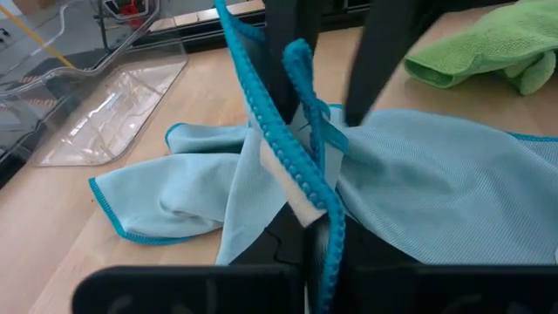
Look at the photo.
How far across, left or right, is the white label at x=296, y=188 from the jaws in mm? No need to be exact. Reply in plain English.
Roughly 6 millimeters left for the white label at x=296, y=188.
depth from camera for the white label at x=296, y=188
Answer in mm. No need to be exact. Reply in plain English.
I'd say 77 millimeters.
